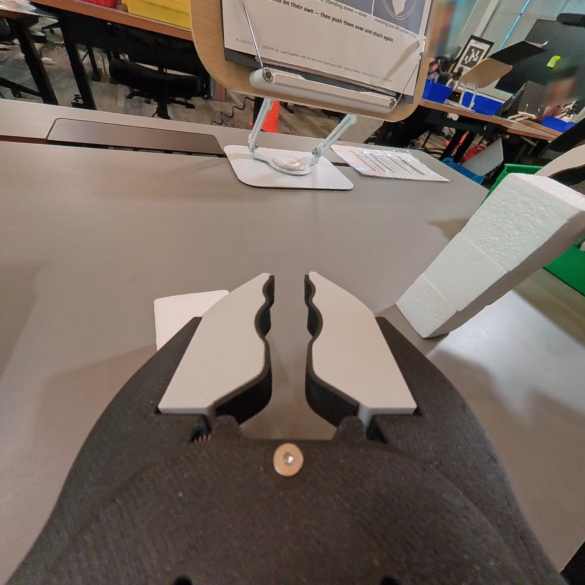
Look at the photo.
**Question:** Could you estimate how far the spot at pixel x=207, y=422 is from the camera? Tell me briefly.
**Answer:** I'd estimate 0.06 m.

**Question:** Can you tell me which is farther away, the spot at pixel x=567, y=179 or the spot at pixel x=17, y=64? Tell me briefly.
**Answer:** The more distant is the spot at pixel x=17, y=64.

**Question:** What's the spatial distance between the spot at pixel x=567, y=179 and the spot at pixel x=207, y=422? Tell me briefly.
**Answer:** approx 0.30 m

**Question:** Could you estimate how far the spot at pixel x=108, y=79 is from the camera? Tell me briefly.
**Answer:** It's 2.98 m away.

**Question:** Between the spot at pixel x=472, y=41 and the spot at pixel x=58, y=46, which is at greater depth? Tell me briefly.
**Answer:** The spot at pixel x=58, y=46, it's more distant.

